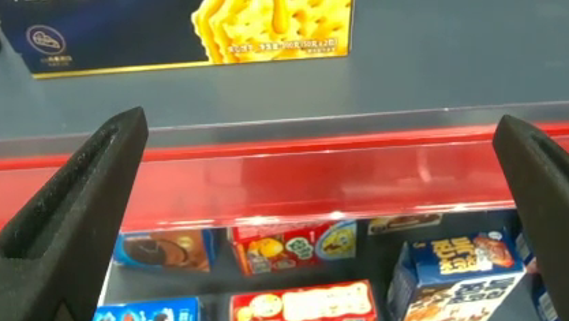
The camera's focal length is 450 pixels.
The camera is separated from the spot at (209, 137) by 203 millimetres.
Measured from the camera, the spot at (74, 301) is 84 millimetres away.
From the camera's viewpoint, the closer of the spot at (34, 26) and the spot at (224, 242) is the spot at (34, 26).
From where the picture was taken, the spot at (427, 279) is about 417 millimetres away.
